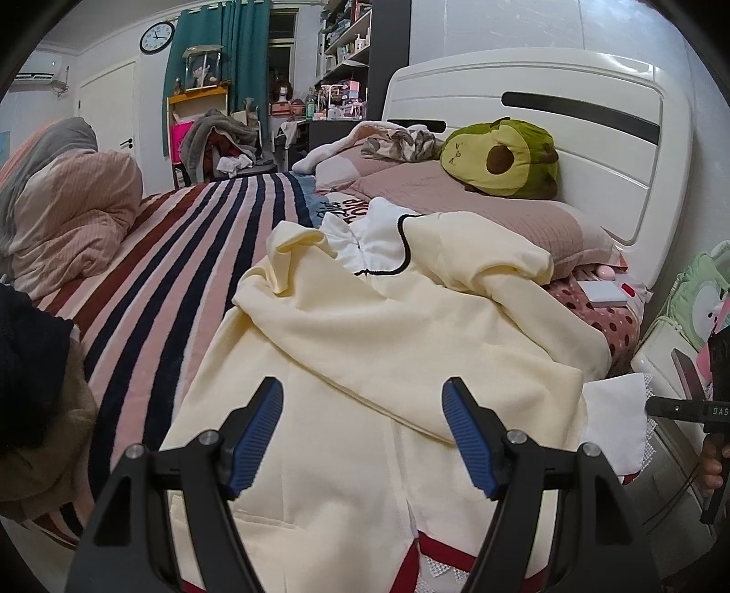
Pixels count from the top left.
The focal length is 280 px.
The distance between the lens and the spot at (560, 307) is 28.2 cm.
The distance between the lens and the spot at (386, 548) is 13.9 cm.
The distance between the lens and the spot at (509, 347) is 27.0 cm.
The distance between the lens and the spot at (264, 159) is 191.6 cm.
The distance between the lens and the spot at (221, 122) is 146.5 cm.
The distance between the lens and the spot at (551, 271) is 30.5 cm.
